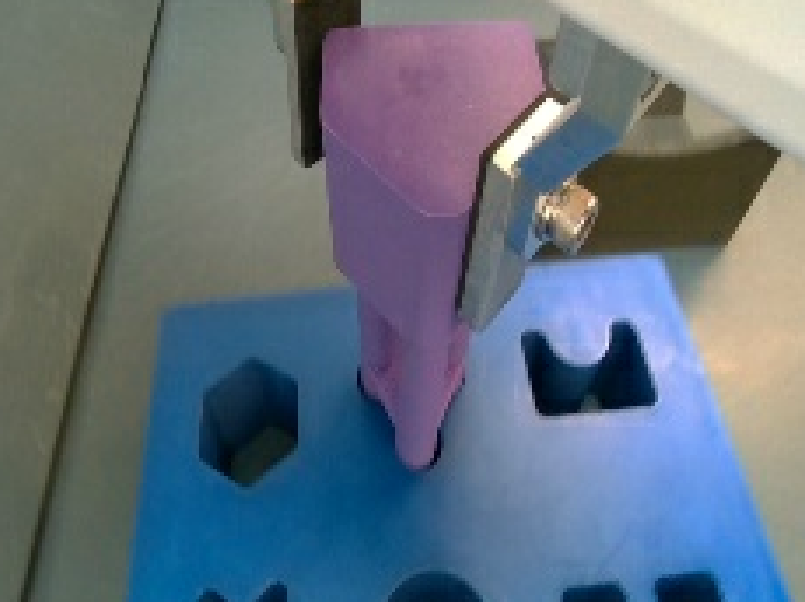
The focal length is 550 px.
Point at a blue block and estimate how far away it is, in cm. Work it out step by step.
Location: (586, 484)
Endpoints: (141, 510), (750, 510)
Size in the image = 750 − 141 = 609 px
Actual size ≈ 22.5 cm
Distance from the camera = focal length × actual size ÷ size in the image = 550 × 22.5 ÷ 609 = 20.3 cm
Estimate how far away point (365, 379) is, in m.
0.216
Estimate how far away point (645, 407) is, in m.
0.225
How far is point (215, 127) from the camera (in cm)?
37.0
